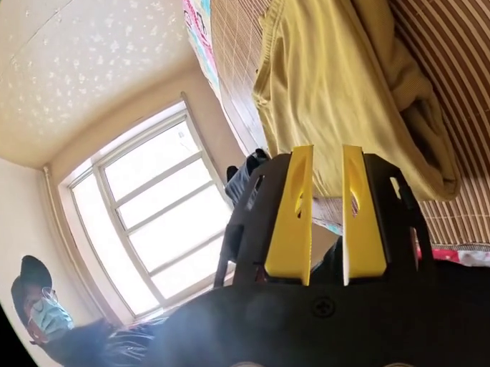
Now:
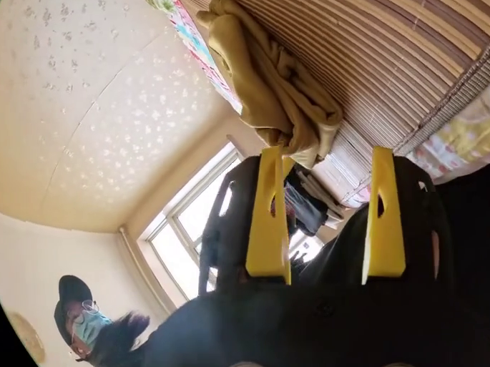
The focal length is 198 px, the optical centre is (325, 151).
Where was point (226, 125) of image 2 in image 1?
[184, 81]
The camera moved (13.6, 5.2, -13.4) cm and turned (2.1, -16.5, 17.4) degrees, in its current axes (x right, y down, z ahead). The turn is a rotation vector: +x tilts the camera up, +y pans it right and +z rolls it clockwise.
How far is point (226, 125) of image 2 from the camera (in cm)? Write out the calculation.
Match in image 1: (184, 81)
Lens distortion: too large to triangulate
Depth by eye ≈ 248.7 cm
